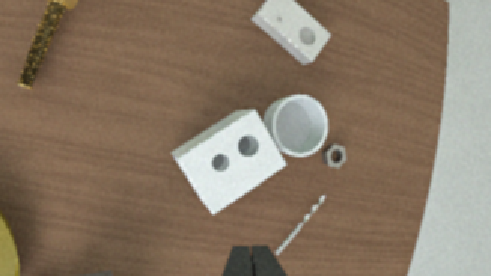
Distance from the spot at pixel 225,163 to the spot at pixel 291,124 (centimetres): 8
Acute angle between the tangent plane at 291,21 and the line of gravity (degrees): 89
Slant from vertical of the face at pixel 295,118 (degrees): 90
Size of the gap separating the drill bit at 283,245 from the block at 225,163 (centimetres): 7
